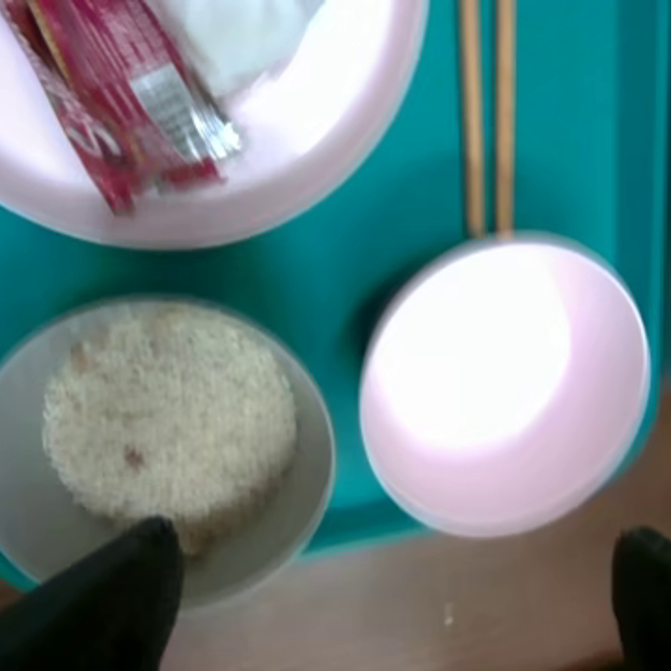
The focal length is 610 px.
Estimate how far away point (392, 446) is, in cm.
24.8
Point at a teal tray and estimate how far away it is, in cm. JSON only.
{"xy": [310, 278], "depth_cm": 25.2}
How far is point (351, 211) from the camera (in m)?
0.248
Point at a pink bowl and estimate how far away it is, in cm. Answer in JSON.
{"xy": [507, 379], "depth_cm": 27.6}
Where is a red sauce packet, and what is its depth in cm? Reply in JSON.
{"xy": [148, 129], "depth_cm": 20.6}
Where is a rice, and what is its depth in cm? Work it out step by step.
Position in the image: (168, 401)
Edges: (62, 366), (280, 475)
Size in pixels = sqrt((280 - 62)^2 + (475 - 366)^2) = 244 px
True size: about 9.5 cm
Distance from the camera = focal length * true size / size in pixels = 610 * 9.5 / 244 = 23.8 cm
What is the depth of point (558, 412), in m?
0.276
